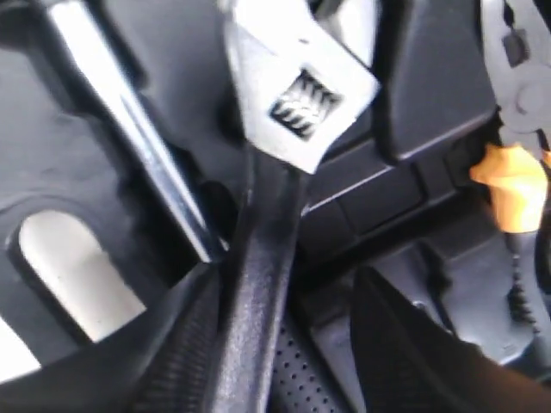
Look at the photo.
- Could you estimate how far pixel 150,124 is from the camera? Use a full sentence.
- The depth of pixel 150,124 is 11.7 centimeters.
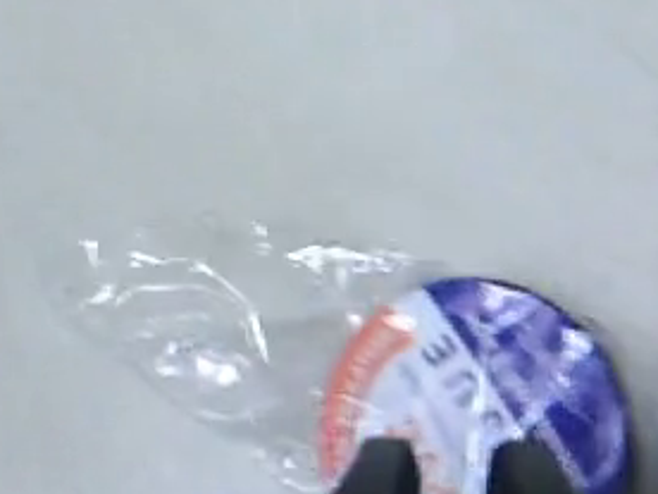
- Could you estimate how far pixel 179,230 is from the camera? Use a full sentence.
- The depth of pixel 179,230 is 23.4 centimeters.
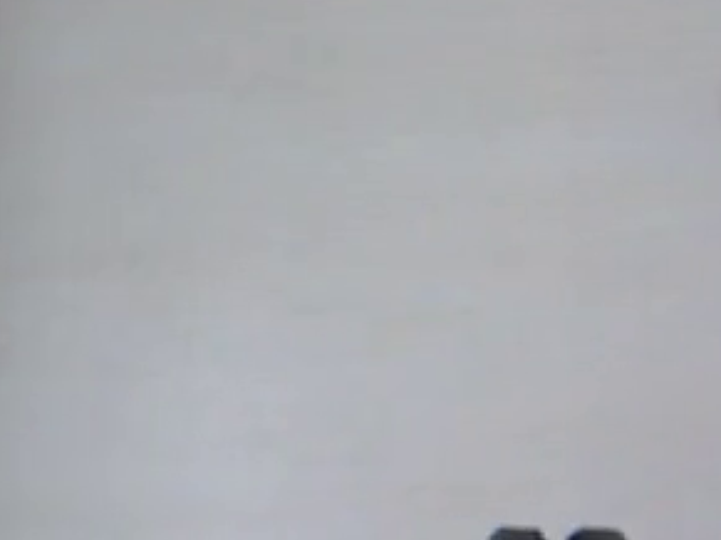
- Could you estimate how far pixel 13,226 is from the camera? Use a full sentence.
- The depth of pixel 13,226 is 38.8 centimeters.
